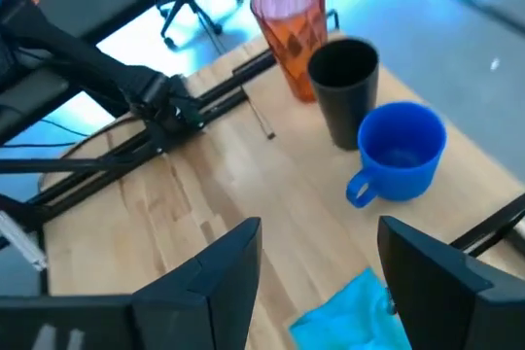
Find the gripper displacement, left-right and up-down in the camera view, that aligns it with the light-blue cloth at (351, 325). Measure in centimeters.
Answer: 7.4 cm to the right, then 30.5 cm down.
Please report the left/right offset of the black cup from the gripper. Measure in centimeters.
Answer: 4.7 cm to the right.
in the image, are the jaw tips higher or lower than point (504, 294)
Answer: Higher.
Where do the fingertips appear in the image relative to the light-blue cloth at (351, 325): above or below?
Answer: Above.
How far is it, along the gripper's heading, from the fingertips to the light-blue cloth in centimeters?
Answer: Approx. 25.3 cm.
